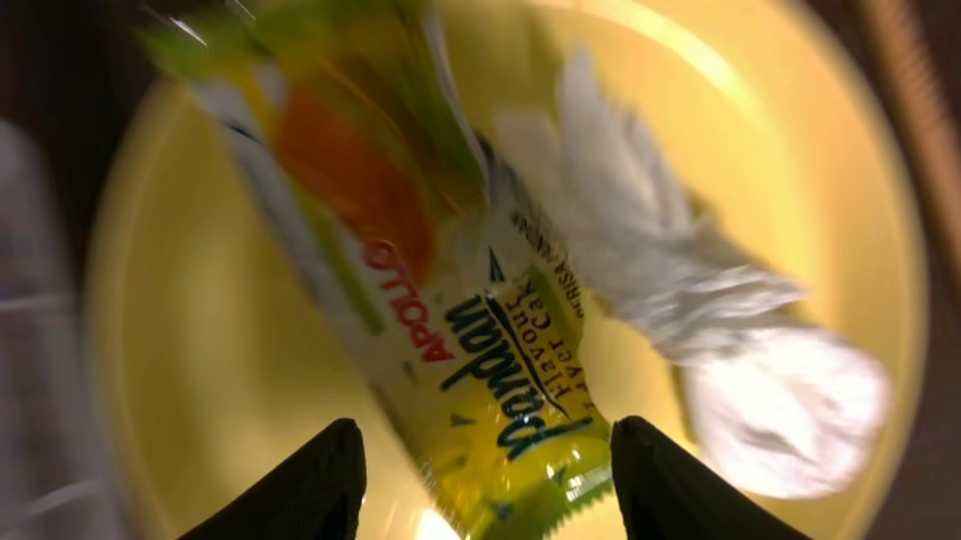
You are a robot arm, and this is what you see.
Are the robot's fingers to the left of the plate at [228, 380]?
no
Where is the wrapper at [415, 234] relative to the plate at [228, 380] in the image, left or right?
right
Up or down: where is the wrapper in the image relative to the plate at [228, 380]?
up
